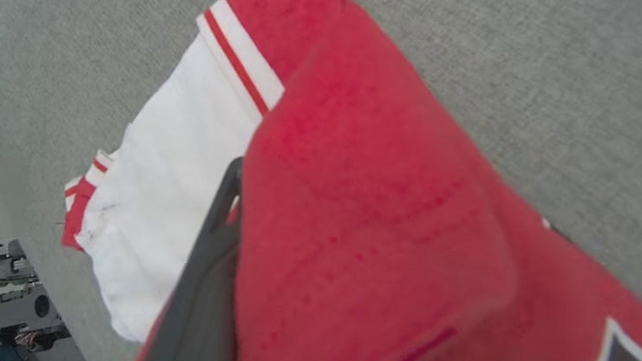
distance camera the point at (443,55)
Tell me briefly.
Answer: Maybe 0.17 m.
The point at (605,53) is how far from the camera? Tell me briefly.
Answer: Its depth is about 0.16 m.
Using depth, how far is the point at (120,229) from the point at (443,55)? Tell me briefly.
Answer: Roughly 0.16 m in a straight line.
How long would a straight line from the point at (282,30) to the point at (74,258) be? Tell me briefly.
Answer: About 0.18 m apart.
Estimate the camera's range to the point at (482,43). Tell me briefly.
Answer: The camera is 0.17 m from the point at (482,43).
